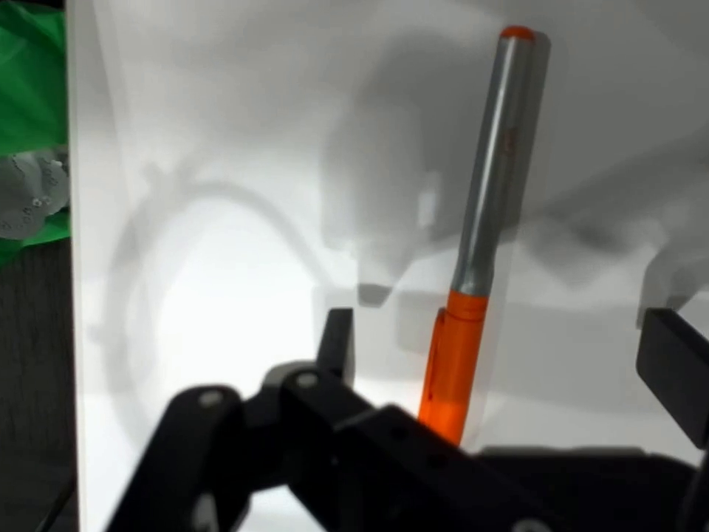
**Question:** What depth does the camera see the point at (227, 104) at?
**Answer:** About 15.8 centimeters.

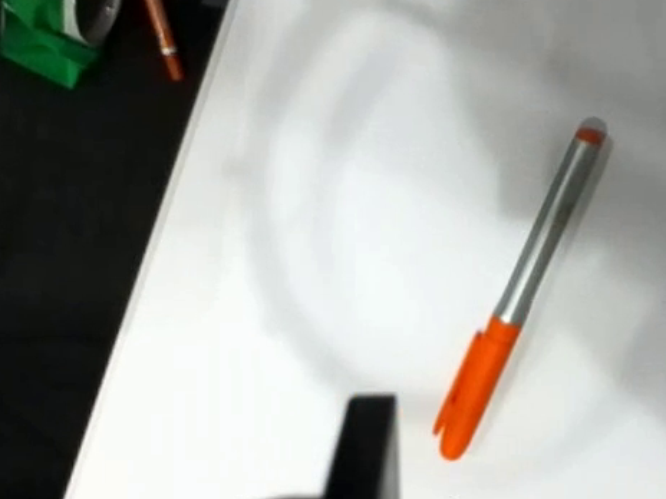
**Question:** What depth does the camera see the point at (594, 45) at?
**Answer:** About 35.0 centimeters.

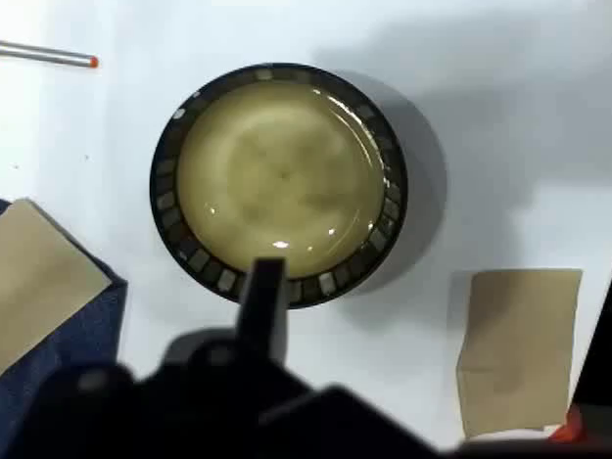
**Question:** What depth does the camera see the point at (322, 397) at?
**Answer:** About 9.8 centimeters.

